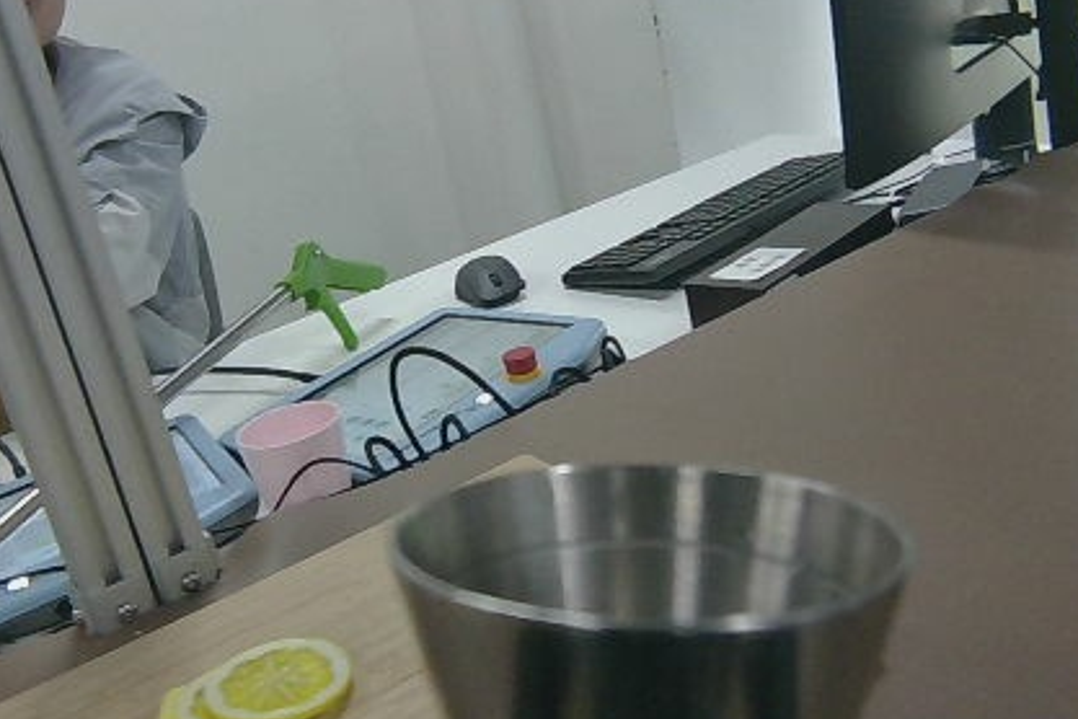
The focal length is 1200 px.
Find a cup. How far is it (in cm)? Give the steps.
Pixel: (650, 642)
Opposite edges: (438, 690), (867, 690)
Apparent size = 867 - 438 = 429 px
Real size: about 4.7 cm
Distance from the camera = focal length * real size / apparent size = 1200 * 4.7 / 429 = 13.1 cm
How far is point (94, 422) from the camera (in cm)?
55.9
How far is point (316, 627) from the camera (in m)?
0.528
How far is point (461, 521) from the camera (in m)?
0.156
